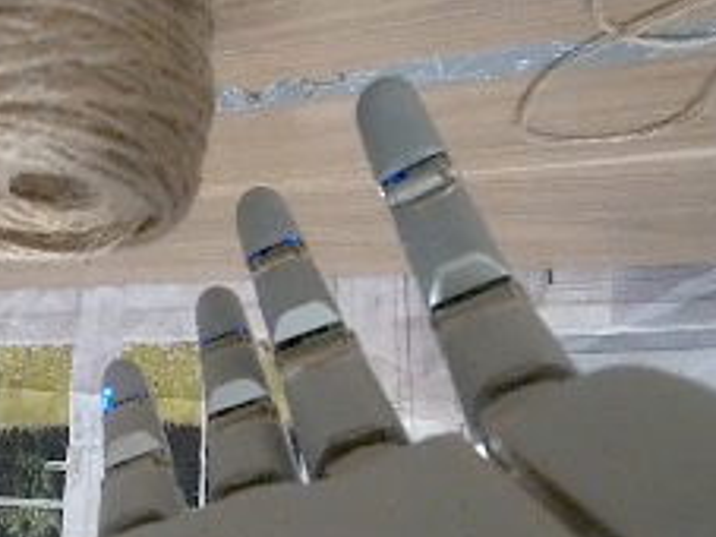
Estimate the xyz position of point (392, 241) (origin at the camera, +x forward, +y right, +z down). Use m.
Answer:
(0.496, 0.017, -0.015)

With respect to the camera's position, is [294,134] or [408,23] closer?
[408,23]

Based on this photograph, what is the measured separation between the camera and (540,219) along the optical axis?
1.549 ft

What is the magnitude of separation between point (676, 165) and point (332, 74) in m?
0.191

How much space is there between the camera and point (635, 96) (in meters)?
0.349

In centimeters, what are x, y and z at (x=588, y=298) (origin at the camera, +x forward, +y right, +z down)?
(56.3, 14.4, 2.2)

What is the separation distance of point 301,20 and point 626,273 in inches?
14.18

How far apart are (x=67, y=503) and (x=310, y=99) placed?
0.373 metres

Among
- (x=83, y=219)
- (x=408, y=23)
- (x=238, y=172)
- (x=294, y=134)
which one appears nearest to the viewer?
(x=83, y=219)

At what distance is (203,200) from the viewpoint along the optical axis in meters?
0.415

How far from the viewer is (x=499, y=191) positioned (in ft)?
1.406

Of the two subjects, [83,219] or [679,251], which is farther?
[679,251]

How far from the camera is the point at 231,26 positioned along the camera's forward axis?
0.271m

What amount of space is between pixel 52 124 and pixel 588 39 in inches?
9.32

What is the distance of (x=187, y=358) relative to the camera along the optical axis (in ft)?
1.809

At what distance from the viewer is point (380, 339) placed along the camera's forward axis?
0.553 metres

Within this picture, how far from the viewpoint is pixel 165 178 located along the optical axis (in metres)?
0.138

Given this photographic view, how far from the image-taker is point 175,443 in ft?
1.732

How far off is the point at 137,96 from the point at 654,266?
0.497 metres

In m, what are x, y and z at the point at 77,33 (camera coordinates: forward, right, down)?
(0.119, -0.048, -0.039)

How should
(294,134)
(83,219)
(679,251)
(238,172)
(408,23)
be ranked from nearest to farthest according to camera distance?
1. (83,219)
2. (408,23)
3. (294,134)
4. (238,172)
5. (679,251)

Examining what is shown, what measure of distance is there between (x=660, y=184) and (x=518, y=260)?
124 mm
